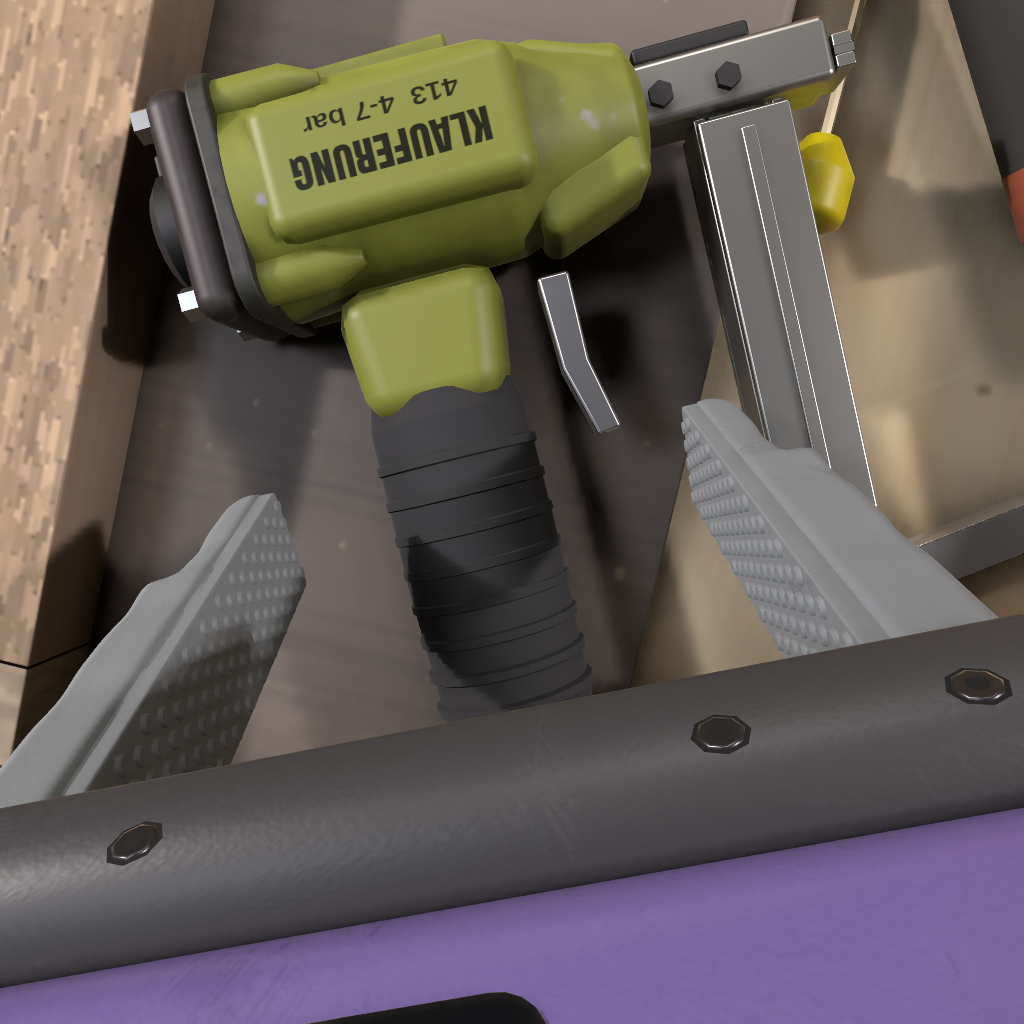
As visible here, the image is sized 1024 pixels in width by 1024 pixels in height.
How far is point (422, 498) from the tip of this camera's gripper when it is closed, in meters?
0.018

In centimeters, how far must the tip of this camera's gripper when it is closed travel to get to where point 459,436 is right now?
1.8

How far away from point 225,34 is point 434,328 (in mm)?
120

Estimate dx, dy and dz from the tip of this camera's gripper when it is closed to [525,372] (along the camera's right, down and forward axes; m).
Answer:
(0.010, -0.037, 0.051)

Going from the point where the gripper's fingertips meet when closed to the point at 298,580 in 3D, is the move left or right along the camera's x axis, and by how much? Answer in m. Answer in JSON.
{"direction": "left", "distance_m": 0.043}

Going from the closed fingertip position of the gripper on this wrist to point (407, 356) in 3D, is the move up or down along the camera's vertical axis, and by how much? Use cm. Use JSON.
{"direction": "up", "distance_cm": 3.3}

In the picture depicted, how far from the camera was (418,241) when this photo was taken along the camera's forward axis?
191mm

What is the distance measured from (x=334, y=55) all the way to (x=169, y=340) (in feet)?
0.308

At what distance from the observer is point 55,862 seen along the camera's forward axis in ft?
0.231

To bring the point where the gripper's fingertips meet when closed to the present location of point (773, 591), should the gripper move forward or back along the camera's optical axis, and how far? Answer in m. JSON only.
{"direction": "back", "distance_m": 0.060}

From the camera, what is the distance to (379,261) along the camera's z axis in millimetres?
194

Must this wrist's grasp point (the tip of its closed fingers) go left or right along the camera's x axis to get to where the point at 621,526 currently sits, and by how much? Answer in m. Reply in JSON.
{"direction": "right", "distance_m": 0.037}

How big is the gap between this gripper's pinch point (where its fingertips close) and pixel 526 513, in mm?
16

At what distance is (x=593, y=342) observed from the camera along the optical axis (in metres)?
0.235

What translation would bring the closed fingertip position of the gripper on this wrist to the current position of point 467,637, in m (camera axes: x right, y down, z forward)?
(-0.005, 0.033, 0.012)

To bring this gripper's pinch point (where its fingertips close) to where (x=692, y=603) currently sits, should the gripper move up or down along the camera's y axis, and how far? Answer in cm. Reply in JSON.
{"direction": "down", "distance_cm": 3.2}

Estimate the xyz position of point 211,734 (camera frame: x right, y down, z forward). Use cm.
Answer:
(-4.8, 3.5, 13.1)

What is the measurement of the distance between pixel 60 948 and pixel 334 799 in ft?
0.072

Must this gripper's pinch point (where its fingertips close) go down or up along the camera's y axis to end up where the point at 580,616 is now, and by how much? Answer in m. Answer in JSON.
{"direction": "down", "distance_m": 0.034}

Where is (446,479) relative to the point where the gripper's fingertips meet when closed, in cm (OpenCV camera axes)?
(-1.0, -0.4, 0.8)
